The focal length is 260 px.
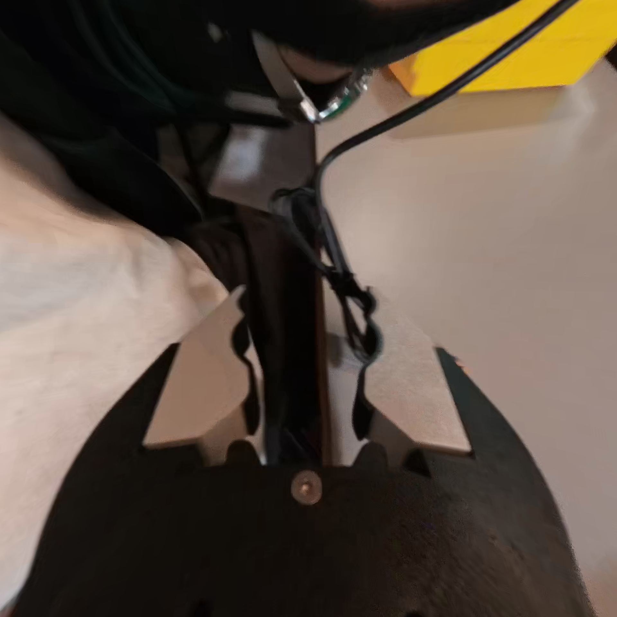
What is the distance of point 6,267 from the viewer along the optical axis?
0.097 m

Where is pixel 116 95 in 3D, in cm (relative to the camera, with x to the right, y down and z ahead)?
(-12.9, -14.3, 17.4)

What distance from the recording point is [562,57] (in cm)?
31.4

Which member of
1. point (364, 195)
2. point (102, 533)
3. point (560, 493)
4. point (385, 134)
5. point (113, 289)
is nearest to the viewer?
point (102, 533)

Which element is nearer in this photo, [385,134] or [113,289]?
[113,289]

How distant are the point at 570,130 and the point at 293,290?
401 millimetres

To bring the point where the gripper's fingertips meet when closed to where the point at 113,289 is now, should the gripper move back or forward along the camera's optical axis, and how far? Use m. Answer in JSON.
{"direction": "back", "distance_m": 0.021}

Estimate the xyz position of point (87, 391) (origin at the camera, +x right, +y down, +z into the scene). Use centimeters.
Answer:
(-9.4, 3.5, 11.0)

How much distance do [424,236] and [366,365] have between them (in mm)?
182

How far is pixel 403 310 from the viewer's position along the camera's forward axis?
191mm

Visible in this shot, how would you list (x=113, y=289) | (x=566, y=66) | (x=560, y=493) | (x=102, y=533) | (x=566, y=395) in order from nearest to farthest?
(x=102, y=533) → (x=113, y=289) → (x=560, y=493) → (x=566, y=395) → (x=566, y=66)

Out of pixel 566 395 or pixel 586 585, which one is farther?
pixel 566 395

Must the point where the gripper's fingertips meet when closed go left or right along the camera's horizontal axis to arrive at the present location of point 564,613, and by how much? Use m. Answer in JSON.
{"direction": "right", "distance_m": 0.039}

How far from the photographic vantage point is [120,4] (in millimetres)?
141

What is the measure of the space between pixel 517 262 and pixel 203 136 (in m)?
0.870

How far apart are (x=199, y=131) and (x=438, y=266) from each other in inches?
32.20

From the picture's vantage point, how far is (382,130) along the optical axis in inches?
6.12

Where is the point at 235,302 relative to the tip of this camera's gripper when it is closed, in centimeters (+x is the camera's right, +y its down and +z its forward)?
(-3.2, 1.2, -4.0)

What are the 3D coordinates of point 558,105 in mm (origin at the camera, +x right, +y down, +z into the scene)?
(333, -270, 344)

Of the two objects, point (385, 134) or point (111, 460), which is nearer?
point (111, 460)

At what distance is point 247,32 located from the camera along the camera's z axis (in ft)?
0.470

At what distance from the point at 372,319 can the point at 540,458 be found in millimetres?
156

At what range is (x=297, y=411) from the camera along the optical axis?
0.183 meters

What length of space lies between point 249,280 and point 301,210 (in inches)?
5.60

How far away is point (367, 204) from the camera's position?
0.232 m

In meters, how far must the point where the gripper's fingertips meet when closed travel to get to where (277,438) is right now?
0.113
